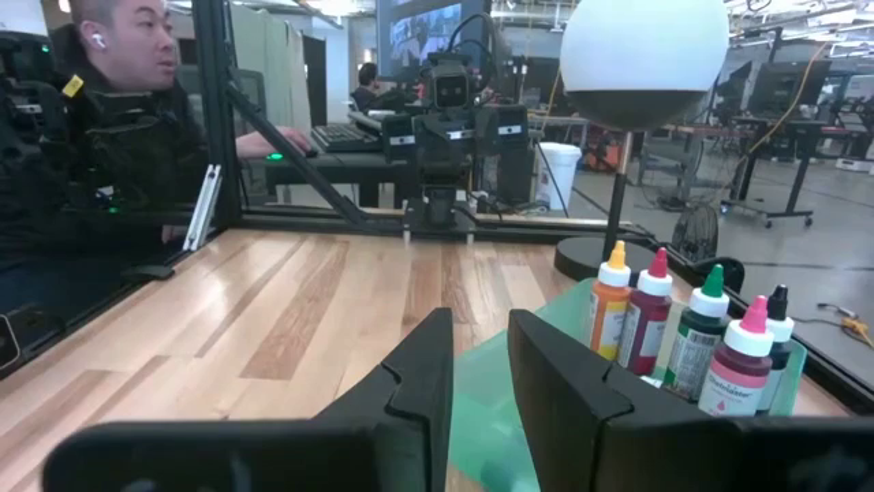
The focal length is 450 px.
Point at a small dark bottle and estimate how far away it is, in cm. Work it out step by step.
Position in the image: (781, 325)
Edges: (772, 405), (783, 285)
Apparent size = √((783 − 772)² + (405 − 285)²) = 121 px
Actual size ≈ 8.7 cm
Depth = focal length × actual size ÷ apparent size = 450 × 8.7 ÷ 121 = 32.4 cm
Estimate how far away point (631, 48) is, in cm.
51.5
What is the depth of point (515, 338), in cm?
9.7
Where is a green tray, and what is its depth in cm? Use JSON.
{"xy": [489, 455], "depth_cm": 27.6}
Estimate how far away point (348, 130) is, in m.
1.284
